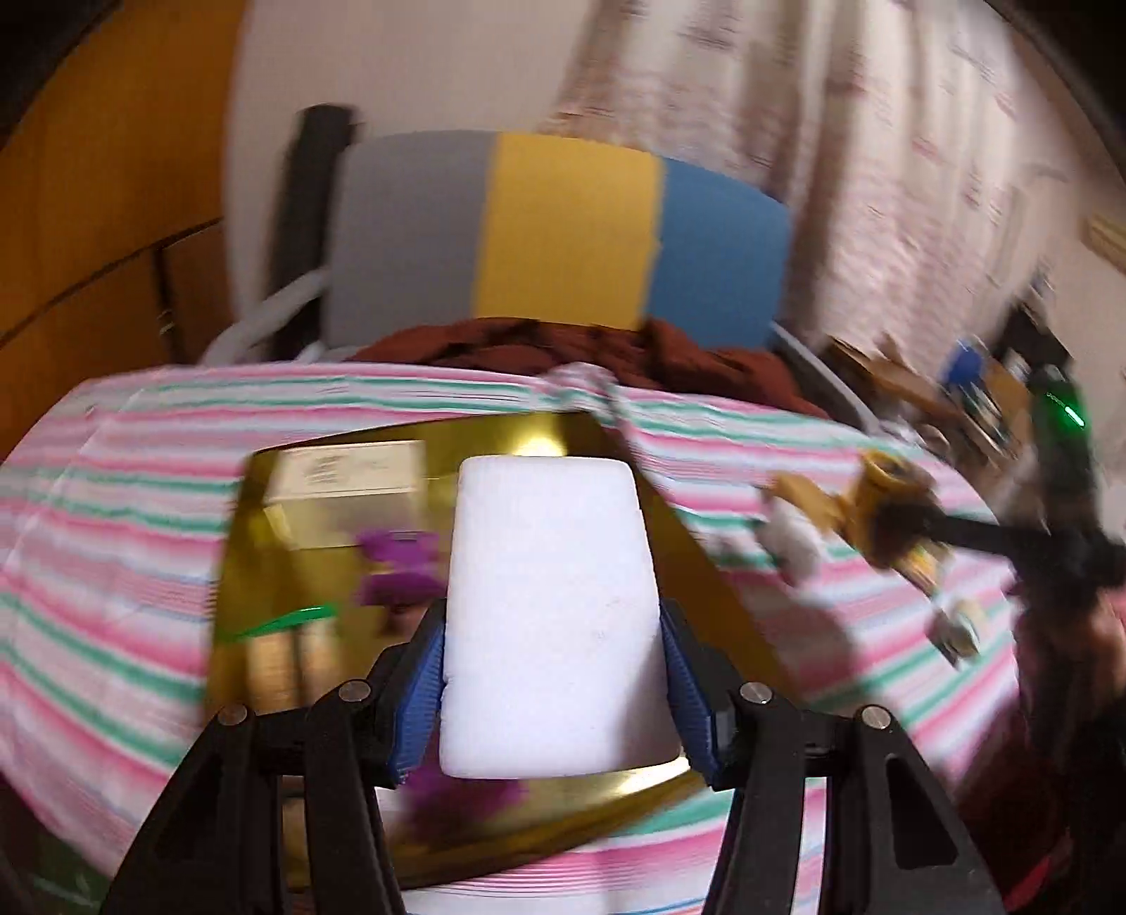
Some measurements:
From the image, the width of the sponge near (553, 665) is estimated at 2.2 in.
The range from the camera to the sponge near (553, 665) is 4.0 in.
